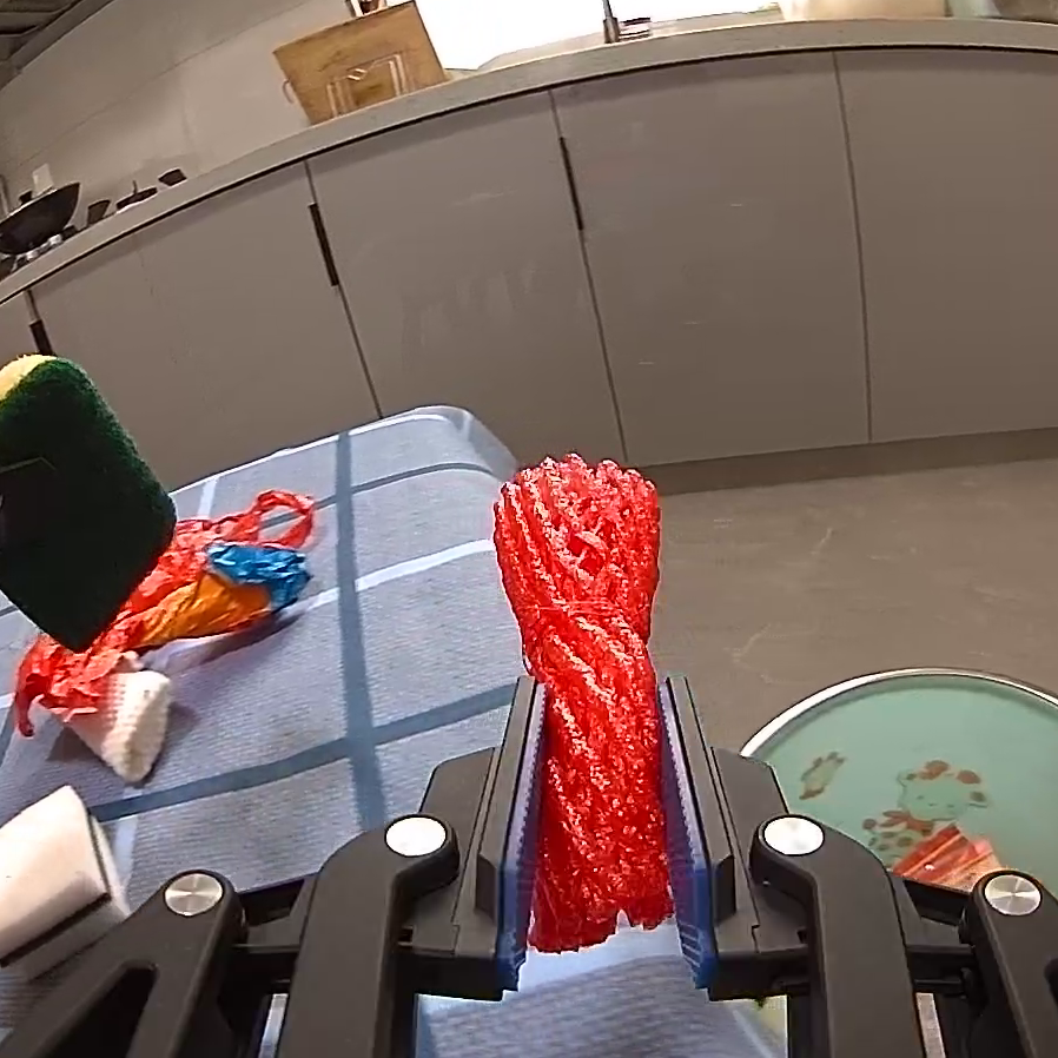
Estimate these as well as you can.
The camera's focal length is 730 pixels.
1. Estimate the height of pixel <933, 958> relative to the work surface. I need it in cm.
9.3 centimeters
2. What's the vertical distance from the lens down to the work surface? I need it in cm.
16.8 centimeters
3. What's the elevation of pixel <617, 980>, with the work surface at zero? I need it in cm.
0.0 centimeters
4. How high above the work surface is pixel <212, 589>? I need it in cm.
3.0 centimeters
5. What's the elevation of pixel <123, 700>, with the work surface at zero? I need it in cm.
2.6 centimeters
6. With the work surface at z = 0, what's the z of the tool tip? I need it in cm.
7.2 centimeters
